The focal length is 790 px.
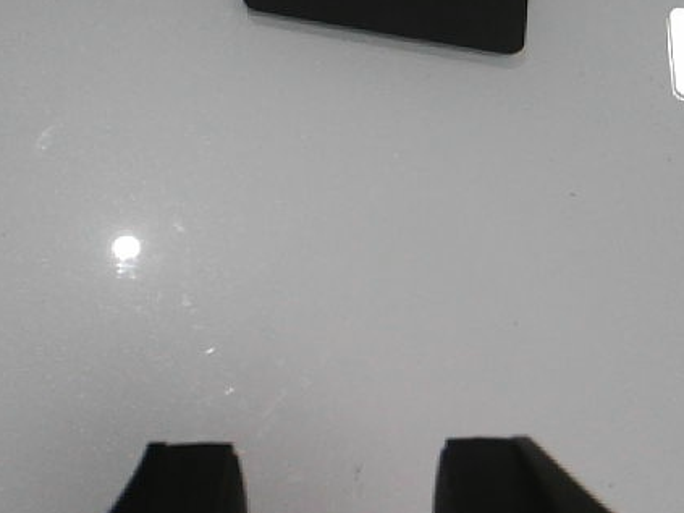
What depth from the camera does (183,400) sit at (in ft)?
1.119

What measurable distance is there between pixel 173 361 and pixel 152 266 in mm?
50

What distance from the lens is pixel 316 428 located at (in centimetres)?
34.0

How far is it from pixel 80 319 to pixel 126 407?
0.048 m

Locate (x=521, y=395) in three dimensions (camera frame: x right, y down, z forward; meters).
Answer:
(0.080, 0.062, 0.356)

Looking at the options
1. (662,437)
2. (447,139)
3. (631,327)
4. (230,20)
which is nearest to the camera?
(662,437)

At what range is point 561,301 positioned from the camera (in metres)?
0.383

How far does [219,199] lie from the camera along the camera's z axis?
39.6cm

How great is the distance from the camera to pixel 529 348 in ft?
1.209

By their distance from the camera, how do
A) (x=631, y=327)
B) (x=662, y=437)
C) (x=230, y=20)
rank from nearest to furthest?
(x=662, y=437)
(x=631, y=327)
(x=230, y=20)

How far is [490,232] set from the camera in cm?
40.0

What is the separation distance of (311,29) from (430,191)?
0.126 metres

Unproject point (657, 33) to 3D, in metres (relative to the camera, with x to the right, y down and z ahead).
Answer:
(0.186, -0.131, 0.484)

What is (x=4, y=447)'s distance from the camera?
324mm

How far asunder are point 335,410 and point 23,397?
133 millimetres

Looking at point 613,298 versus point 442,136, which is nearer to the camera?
point 613,298

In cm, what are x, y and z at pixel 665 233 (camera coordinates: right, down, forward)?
(16.3, -1.1, 40.9)

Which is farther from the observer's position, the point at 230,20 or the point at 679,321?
the point at 230,20

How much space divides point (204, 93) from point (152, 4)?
0.073m

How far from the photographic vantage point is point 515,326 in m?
0.374

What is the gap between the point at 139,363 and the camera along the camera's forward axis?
1.142 ft

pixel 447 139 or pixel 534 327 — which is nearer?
pixel 534 327

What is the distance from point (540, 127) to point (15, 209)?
27.5 cm
